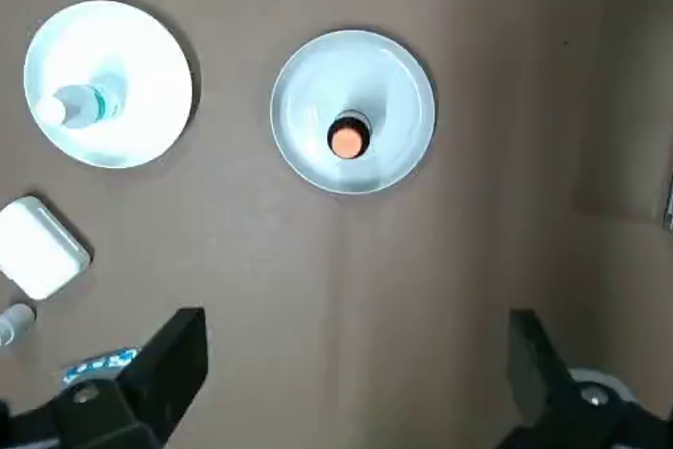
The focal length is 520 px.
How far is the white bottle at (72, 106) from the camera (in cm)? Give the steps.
True span: about 8.3 cm
Endpoints: (36, 106), (118, 106)
Span in the image = 118 - 36 = 82 px
Depth = focal length * true span / span in the image = 520 * 8.3 / 82 = 52.6 cm
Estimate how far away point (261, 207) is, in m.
0.610
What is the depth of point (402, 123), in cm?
59.2
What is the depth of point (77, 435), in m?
0.083
